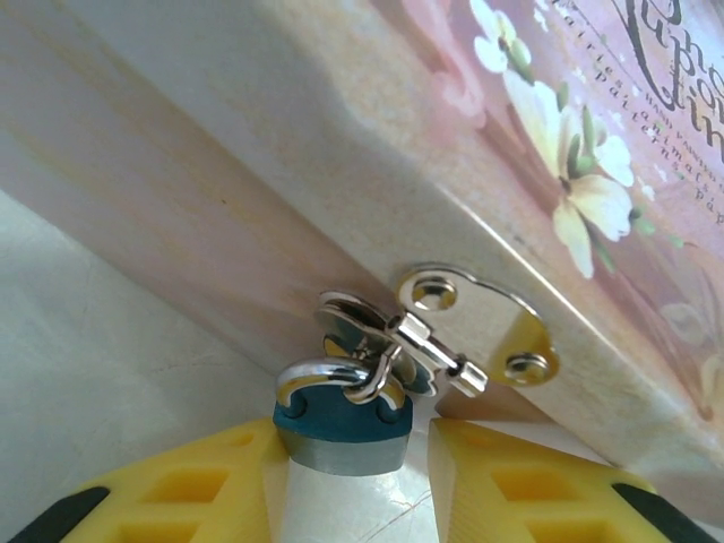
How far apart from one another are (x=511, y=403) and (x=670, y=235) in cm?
3.4

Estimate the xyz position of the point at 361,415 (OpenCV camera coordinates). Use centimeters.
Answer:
(0.1, 2.4, 7.5)

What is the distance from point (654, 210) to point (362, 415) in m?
0.055

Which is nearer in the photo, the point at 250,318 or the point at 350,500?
the point at 250,318

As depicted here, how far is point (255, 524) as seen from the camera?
65 millimetres

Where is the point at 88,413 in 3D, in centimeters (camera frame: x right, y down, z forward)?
(-5.6, 2.9, 9.2)

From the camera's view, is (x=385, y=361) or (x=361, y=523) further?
(x=361, y=523)

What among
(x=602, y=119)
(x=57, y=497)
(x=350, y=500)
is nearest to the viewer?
(x=602, y=119)

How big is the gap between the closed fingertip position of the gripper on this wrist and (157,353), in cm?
5.0

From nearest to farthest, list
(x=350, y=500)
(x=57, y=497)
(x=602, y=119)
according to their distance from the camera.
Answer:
(x=602, y=119)
(x=57, y=497)
(x=350, y=500)

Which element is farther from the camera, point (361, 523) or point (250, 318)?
point (361, 523)

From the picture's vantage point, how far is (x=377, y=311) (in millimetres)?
62

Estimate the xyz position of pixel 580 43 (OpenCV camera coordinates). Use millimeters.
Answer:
(35, -35, 67)

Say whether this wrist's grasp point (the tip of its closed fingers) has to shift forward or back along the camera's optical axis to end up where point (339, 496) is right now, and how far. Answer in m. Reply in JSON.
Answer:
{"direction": "forward", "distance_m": 0.024}

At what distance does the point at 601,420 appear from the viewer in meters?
0.057

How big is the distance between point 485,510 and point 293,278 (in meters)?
0.041

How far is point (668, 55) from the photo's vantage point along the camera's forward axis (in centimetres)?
9.1

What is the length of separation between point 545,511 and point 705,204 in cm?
6.0

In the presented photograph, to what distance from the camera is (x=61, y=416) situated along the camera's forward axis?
0.293 ft

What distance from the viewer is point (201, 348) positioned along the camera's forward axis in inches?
4.25

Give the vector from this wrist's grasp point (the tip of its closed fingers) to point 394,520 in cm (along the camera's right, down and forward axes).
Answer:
(1.0, 3.4, 3.0)

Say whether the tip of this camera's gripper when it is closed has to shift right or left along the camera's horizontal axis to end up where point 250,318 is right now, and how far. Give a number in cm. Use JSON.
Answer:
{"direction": "left", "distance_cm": 2.1}

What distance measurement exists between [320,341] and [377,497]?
66 mm

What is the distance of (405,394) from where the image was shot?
0.249 ft

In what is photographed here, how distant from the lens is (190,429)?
0.102 metres

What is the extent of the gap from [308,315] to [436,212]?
0.038 m

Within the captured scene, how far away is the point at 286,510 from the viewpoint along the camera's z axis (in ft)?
0.355
